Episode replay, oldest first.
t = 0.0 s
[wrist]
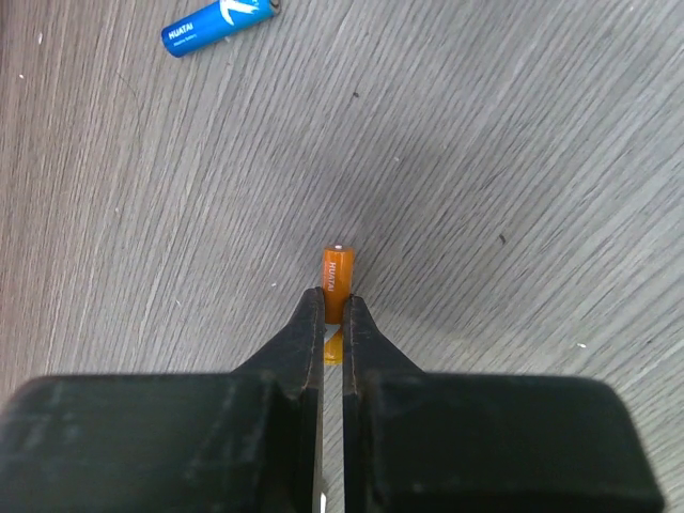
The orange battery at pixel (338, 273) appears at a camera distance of 13.9 cm.
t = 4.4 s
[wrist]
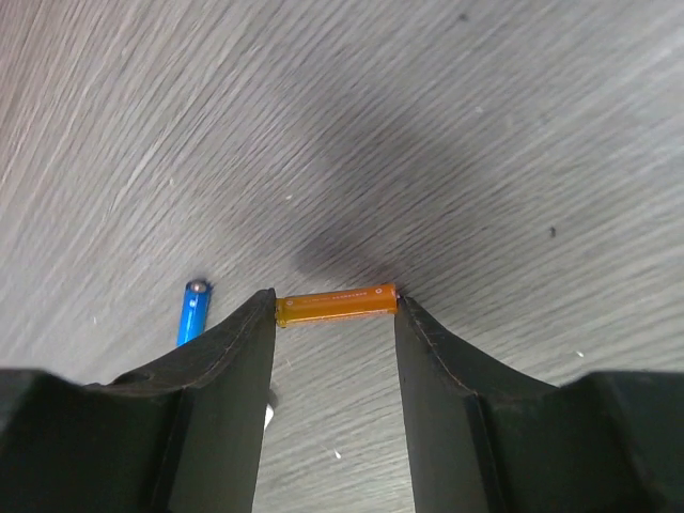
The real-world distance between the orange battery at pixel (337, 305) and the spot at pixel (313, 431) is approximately 8.3 cm.
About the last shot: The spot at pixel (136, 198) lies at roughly 17.7 cm from the camera.
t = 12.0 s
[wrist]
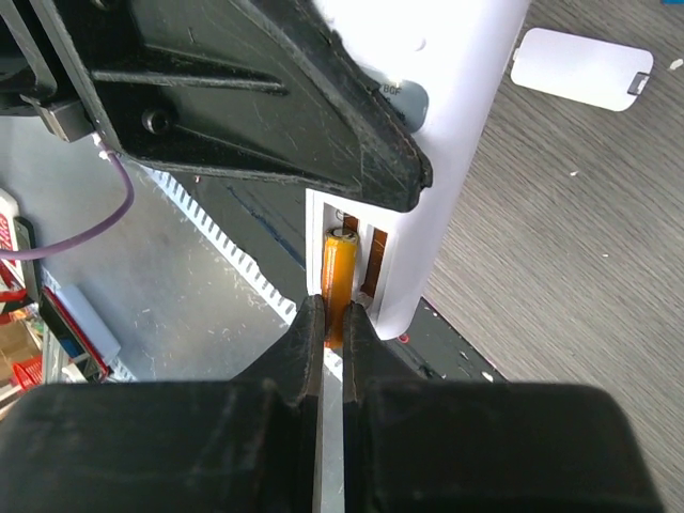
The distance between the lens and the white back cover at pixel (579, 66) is 20.2 cm.
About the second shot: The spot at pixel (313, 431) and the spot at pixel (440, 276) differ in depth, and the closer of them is the spot at pixel (440, 276).
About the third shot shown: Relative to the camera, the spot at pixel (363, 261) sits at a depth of 13.7 cm.
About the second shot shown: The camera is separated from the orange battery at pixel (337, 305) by 14.1 cm.
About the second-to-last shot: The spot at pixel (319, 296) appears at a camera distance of 14.4 cm.
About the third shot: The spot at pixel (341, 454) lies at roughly 41.8 cm from the camera.
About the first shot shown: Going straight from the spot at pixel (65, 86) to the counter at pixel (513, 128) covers 17.6 cm.
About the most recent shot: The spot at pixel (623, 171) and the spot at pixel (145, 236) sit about 44.7 cm from each other.
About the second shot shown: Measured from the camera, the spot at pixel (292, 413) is 19.3 cm away.
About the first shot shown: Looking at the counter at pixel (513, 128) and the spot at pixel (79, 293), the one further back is the spot at pixel (79, 293).
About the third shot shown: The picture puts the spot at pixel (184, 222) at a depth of 42.1 cm.
